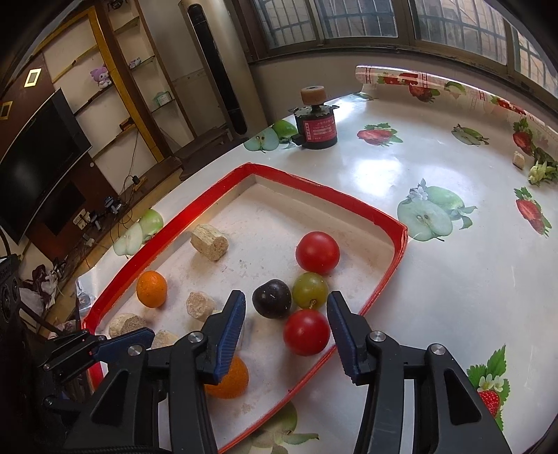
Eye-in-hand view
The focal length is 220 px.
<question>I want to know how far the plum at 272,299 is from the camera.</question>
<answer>14.0 centimeters</answer>
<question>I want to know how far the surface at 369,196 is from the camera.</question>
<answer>21.0 centimeters</answer>
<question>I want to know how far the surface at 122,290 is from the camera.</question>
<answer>19.3 centimeters</answer>
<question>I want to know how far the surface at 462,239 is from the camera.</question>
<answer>14.8 centimeters</answer>
